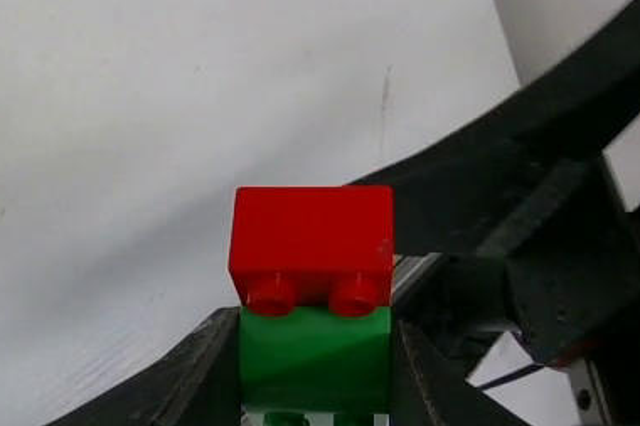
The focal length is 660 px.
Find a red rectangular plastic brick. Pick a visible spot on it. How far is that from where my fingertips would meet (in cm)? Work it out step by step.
Where the fingertips would meet: pixel (314, 332), depth ≈ 14.9 cm
Red rectangular plastic brick: pixel (305, 244), depth ≈ 13.0 cm
Forward = object depth - fingertip depth = 13.0 - 14.9 = -1.9 cm
Right of the fingertips ≈ -0.1 cm
Down from the fingertips ≈ -1.9 cm
Distance = √(forward² + right² + down²) = √((-1.9)² + (-0.1)² + (-1.9)²) = 2.7 cm
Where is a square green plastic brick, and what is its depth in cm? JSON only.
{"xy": [314, 362], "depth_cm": 13.9}
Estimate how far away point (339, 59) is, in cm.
49.2
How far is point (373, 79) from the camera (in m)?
0.52
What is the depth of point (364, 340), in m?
0.14
